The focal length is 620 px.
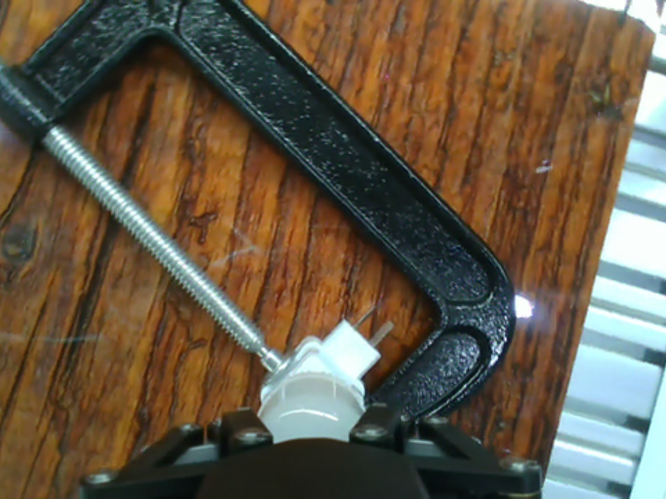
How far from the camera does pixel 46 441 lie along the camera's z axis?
0.352m

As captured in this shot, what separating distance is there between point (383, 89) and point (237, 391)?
0.613 feet

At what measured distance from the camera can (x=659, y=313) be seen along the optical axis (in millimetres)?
355

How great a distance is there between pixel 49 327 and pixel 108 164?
97 mm

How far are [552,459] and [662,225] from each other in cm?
14.5

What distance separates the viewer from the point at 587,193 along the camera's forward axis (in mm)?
350

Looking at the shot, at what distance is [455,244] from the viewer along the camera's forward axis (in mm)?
339

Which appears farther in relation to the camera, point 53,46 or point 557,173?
point 557,173

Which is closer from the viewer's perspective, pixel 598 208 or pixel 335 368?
pixel 335 368

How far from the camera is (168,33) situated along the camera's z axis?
12.89 inches

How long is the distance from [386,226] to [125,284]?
0.485 ft

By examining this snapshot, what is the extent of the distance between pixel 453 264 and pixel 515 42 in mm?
127

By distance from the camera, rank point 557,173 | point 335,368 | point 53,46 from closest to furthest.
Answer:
point 335,368 < point 53,46 < point 557,173

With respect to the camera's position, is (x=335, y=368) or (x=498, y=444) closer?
(x=335, y=368)

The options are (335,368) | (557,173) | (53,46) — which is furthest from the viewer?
(557,173)

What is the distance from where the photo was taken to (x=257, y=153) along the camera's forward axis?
34.6 cm

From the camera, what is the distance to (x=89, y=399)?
0.351m

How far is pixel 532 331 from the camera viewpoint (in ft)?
1.158

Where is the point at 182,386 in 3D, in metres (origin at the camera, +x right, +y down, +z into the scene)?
(-0.084, 0.076, 0.351)

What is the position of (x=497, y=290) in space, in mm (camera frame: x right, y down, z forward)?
(89, 22, 339)

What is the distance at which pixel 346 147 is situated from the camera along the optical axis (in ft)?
1.101

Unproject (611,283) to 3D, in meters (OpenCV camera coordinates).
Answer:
(0.156, 0.019, 0.354)

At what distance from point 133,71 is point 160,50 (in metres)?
0.018
